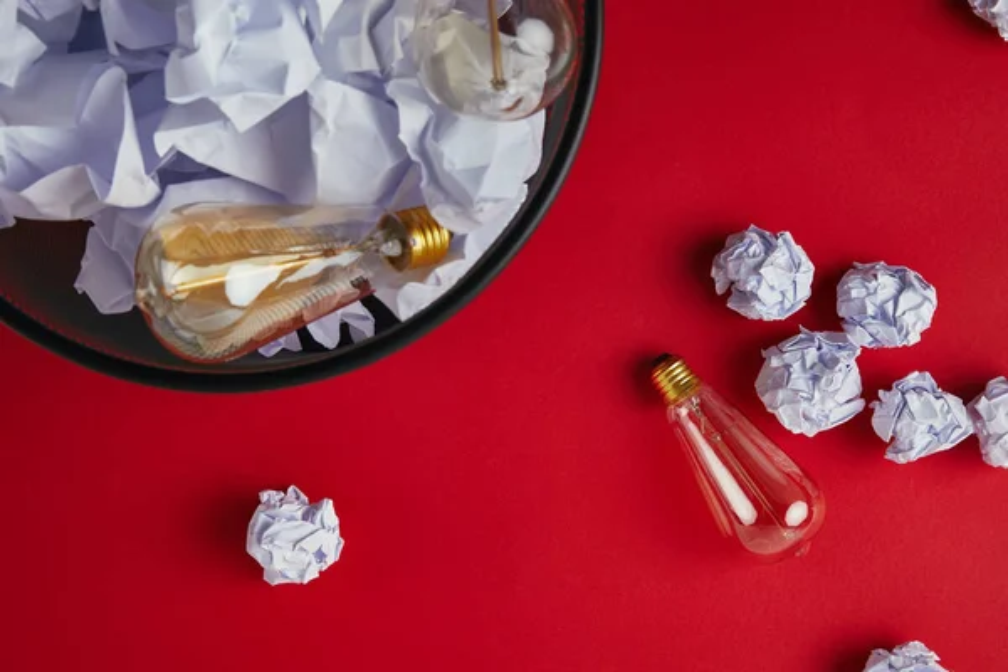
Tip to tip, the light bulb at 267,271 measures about 14.1 centimetres.
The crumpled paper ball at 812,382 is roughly 5.6 centimetres across.
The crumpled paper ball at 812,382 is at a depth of 107.7 centimetres.
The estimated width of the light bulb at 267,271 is 5.8 centimetres.
